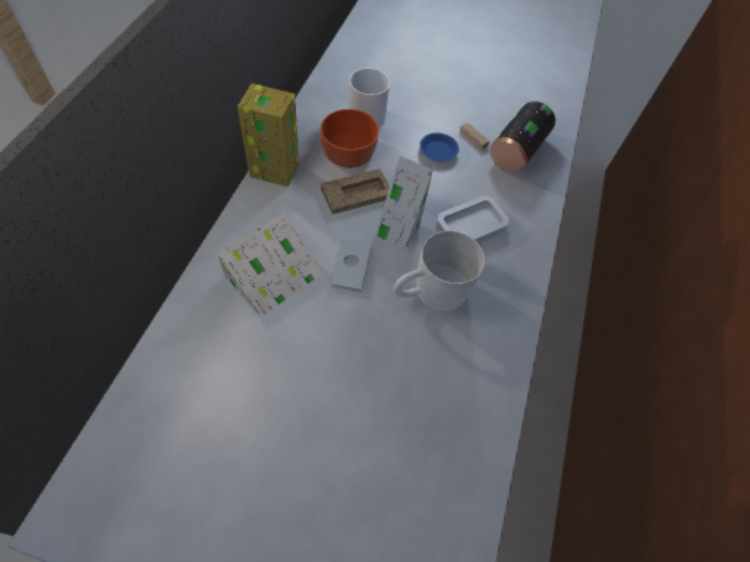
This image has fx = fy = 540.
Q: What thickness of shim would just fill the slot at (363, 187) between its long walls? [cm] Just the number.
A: 2.7
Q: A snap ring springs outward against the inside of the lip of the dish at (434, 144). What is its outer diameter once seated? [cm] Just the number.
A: 6.0
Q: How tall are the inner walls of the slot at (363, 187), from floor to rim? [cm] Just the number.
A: 1.0
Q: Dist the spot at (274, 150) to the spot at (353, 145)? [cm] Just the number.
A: 16.8
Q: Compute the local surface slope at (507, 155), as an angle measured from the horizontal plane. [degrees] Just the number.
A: 90
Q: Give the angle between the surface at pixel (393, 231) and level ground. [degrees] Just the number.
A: 65
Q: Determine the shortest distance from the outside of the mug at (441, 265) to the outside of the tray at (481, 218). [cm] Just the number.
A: 3.7
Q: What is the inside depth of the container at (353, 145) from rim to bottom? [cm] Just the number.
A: 4.4
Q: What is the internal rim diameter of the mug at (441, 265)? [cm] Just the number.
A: 8.2
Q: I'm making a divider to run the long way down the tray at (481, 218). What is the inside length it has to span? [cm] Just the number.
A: 8.7
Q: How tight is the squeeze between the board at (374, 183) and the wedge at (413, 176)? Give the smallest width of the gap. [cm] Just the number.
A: 2.2
